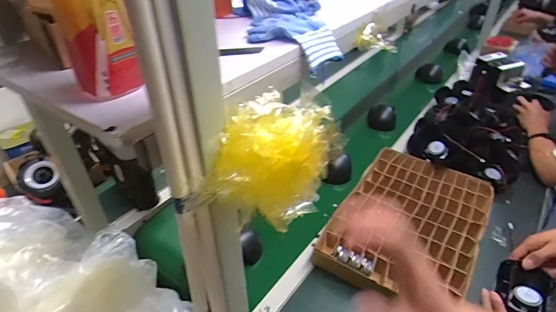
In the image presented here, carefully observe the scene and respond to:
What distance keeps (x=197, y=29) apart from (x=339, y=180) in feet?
2.589

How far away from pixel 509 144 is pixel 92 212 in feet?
3.652

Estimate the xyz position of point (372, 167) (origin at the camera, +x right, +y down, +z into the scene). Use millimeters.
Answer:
(268, 33, 1022)

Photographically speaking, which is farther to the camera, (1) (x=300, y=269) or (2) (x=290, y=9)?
(1) (x=300, y=269)

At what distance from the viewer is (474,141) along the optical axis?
1100 millimetres

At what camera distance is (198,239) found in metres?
0.452

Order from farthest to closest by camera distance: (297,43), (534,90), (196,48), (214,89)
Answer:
(534,90)
(297,43)
(214,89)
(196,48)

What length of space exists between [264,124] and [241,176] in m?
0.057

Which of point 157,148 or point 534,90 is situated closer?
point 157,148

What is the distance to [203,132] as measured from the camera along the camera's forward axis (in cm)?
36.8

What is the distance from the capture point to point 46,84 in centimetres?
43.7

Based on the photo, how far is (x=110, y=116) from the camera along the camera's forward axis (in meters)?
0.379

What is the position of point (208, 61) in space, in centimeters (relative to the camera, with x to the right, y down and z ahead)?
(-6.6, -9.0, 34.2)

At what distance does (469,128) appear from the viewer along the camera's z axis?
105.4 cm

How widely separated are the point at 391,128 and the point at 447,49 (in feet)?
2.624

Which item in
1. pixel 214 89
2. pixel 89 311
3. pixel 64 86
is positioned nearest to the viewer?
pixel 214 89

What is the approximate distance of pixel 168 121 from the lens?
34.4 centimetres

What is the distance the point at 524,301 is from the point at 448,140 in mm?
464

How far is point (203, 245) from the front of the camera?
461 mm

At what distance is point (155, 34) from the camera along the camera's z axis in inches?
11.74

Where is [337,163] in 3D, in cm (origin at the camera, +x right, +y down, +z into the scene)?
(17.5, 2.1, 105.0)

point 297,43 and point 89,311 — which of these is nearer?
point 297,43

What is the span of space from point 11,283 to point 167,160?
1.657 ft
